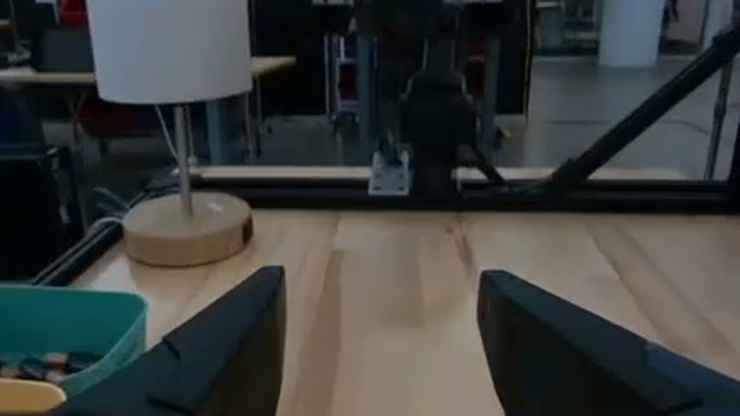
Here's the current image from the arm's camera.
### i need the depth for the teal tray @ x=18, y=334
Around 42.3 cm

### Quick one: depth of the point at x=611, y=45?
Around 437.9 cm

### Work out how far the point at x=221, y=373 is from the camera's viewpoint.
Around 6.5 cm

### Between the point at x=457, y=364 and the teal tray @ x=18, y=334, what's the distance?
Around 33.0 cm

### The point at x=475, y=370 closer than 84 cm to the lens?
Yes

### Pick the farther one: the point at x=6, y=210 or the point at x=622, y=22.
The point at x=622, y=22

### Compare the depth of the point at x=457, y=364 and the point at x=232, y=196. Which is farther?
The point at x=232, y=196

